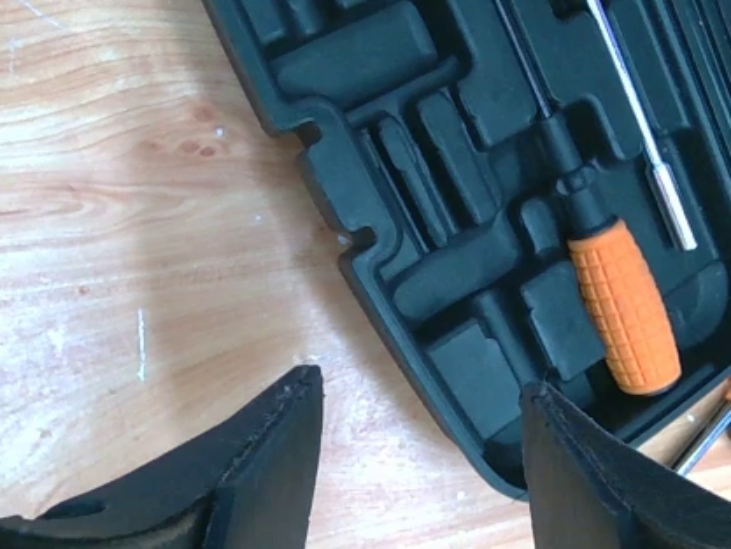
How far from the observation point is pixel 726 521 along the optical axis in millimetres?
68

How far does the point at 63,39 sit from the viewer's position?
204 millimetres

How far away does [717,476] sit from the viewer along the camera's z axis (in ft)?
0.93

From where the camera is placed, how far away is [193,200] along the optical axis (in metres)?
0.22

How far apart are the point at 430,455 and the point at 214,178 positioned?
4.71 inches

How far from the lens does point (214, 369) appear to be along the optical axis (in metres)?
0.22

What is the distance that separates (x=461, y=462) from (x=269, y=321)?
0.09 meters

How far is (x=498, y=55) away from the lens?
21.5 centimetres

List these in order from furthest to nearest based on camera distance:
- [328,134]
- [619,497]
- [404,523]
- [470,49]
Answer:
1. [404,523]
2. [470,49]
3. [328,134]
4. [619,497]

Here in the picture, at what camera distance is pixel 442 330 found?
0.22m

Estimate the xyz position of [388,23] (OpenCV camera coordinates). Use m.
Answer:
(0.007, -0.077, 0.213)

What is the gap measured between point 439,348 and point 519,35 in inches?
4.04

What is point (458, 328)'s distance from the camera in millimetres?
216

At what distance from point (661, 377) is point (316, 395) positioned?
14.6 centimetres

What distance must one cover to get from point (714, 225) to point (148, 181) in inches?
7.90

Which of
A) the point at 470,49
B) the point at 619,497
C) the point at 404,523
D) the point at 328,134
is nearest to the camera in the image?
the point at 619,497

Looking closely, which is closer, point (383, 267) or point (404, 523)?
point (383, 267)

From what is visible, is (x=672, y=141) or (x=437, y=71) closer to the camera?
(x=437, y=71)

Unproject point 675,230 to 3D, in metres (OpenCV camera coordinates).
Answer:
(0.113, -0.016, 0.242)

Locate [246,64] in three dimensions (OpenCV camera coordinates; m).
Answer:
(-0.031, -0.056, 0.187)

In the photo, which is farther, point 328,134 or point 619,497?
point 328,134

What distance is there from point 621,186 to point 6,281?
20.1 cm

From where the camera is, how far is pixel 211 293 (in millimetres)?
218
